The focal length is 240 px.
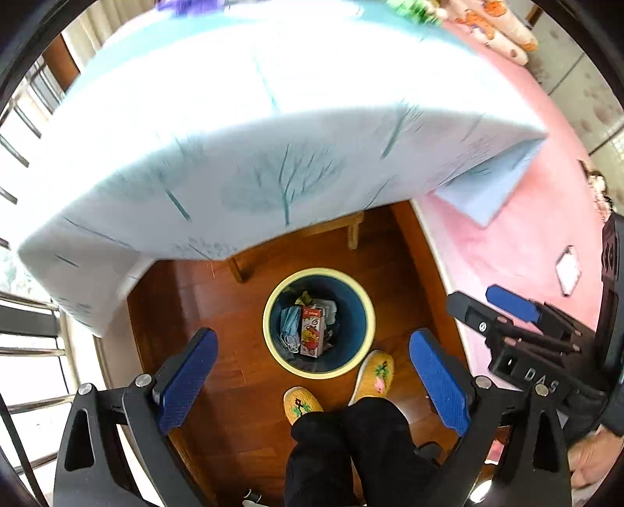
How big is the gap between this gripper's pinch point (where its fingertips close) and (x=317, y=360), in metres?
0.55

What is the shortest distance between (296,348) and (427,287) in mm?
406

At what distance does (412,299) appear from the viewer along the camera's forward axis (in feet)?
2.57

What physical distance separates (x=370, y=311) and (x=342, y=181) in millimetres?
373

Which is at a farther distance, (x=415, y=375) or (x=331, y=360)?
(x=415, y=375)

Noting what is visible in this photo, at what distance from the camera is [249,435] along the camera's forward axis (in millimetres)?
635

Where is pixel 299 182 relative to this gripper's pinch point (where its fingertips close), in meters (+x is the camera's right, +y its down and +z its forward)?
(-0.009, -0.100, 0.054)

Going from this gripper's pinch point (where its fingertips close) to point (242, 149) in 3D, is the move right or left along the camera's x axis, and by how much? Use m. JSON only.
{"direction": "left", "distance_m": 0.041}

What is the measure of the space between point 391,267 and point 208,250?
0.68 metres

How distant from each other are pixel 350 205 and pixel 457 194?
0.768 feet

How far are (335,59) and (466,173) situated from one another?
301 mm

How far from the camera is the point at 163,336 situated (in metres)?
0.68

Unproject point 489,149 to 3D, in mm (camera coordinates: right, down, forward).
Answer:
(215, -137, 205)

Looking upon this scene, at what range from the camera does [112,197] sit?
0.373 ft

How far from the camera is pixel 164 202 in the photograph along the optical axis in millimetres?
144

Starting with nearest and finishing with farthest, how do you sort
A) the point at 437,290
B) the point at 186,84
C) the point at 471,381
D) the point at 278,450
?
the point at 471,381
the point at 186,84
the point at 437,290
the point at 278,450

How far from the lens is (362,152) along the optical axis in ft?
0.55

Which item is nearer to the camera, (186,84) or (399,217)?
(186,84)

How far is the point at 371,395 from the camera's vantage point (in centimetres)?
62.1

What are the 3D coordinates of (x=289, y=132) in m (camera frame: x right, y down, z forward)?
(-0.013, -0.079, 0.129)

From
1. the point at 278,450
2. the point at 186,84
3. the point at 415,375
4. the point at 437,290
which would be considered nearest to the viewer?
the point at 186,84

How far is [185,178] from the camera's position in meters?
0.13

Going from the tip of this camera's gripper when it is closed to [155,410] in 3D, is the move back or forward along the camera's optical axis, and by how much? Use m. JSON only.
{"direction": "back", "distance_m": 0.077}

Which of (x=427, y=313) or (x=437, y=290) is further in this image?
(x=427, y=313)

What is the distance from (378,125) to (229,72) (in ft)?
0.38

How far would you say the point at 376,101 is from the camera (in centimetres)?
12.8

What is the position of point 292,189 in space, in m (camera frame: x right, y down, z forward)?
(-0.015, -0.062, 0.192)
